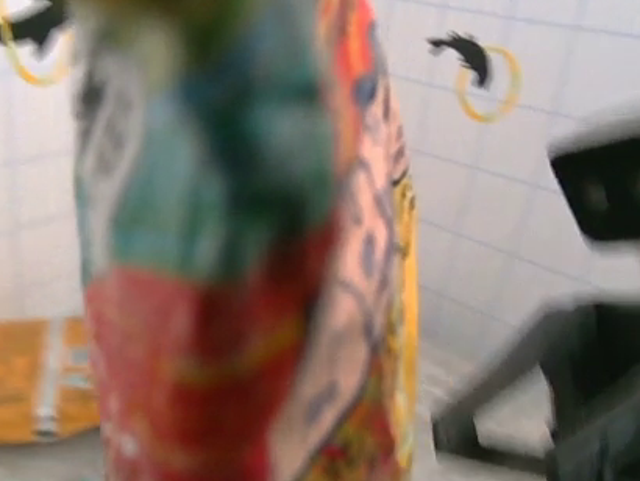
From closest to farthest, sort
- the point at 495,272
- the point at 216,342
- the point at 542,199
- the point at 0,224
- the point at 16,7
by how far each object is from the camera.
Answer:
the point at 216,342 → the point at 16,7 → the point at 0,224 → the point at 542,199 → the point at 495,272

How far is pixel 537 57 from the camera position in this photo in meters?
0.659

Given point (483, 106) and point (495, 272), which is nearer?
point (483, 106)

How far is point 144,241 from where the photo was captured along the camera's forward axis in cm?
5.6

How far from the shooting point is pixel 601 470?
15.3cm

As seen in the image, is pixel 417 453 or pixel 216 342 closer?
pixel 216 342

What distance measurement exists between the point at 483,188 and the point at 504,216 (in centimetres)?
4.0

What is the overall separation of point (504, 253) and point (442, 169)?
0.403 ft

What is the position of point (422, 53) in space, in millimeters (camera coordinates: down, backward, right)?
(-218, -733, 117)

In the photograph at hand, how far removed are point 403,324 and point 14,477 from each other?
0.525 m

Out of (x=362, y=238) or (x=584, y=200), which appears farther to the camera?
(x=584, y=200)

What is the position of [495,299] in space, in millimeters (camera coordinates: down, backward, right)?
(70, -764, 209)

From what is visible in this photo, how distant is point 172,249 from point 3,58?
1.954 feet

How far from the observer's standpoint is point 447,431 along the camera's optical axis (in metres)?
0.191

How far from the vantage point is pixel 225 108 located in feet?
0.183

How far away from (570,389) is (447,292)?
586 millimetres

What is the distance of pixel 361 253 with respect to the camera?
0.063 metres

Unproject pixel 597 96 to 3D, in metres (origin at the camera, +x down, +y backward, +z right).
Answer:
(-0.142, -0.636, 0.271)

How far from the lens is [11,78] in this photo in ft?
1.839

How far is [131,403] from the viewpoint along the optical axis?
0.187 ft

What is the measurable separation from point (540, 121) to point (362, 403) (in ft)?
2.194

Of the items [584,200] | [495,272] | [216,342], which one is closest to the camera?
[216,342]

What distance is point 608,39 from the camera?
0.617 m
